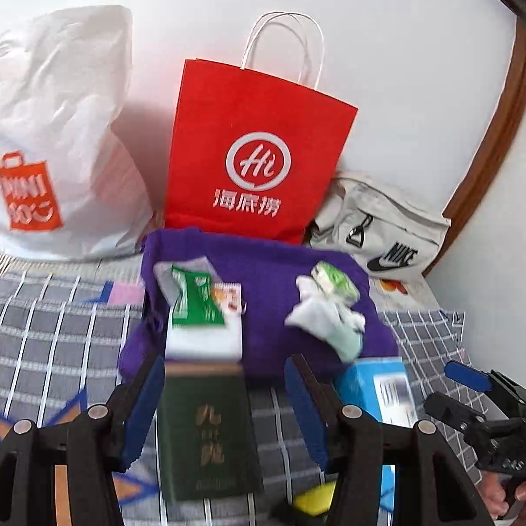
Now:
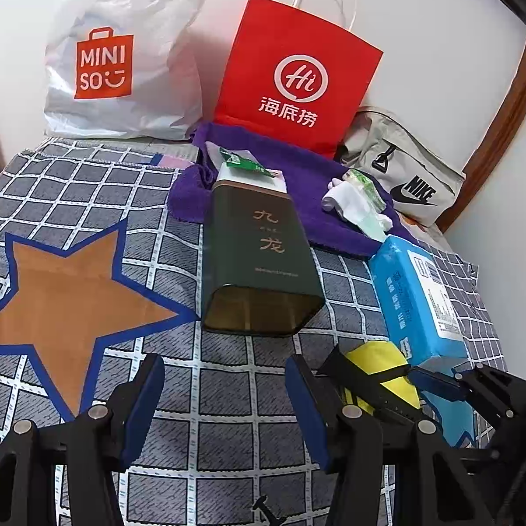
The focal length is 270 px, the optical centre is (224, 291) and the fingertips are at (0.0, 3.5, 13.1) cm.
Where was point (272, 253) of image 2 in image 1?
[212, 463]
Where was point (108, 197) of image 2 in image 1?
[64, 358]
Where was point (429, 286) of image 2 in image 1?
[392, 414]
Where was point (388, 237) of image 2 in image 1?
[354, 366]
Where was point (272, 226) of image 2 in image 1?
[214, 428]
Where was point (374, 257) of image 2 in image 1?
[340, 379]
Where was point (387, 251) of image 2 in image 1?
[351, 382]
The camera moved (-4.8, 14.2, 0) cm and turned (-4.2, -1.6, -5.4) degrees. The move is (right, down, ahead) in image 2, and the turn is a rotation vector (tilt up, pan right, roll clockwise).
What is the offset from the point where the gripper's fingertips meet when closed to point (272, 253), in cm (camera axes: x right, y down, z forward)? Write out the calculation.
Same point in image 1: (212, 463)
Lens distortion: too large to triangulate
Depth ≈ 18.3 cm
Right of the camera = (x − centre x) × depth ÷ focal length = (272 − 224) × 18.3 ÷ 270 = 3.3 cm
Down from the camera = (y − centre y) × depth ÷ focal length = (253 − 291) × 18.3 ÷ 270 = -2.6 cm
Offset = (right, down, depth) − fingertips = (3.3, -2.6, 18.3) − (0.0, 3.5, 13.1) = (3.3, -6.1, 5.2) cm
Between the fingers? no
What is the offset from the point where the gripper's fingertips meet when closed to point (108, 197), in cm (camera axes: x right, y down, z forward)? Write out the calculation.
Same point in image 1: (64, 358)
Lens distortion: too large to triangulate
Depth ≈ 26.3 cm
Right of the camera ≈ -12.7 cm
Down from the camera ≈ -10.3 cm
Offset = (right, down, depth) − fingertips = (-12.7, -10.3, 26.3) − (0.0, 3.5, 13.1) = (-12.7, -13.8, 13.2) cm
Between the fingers? no
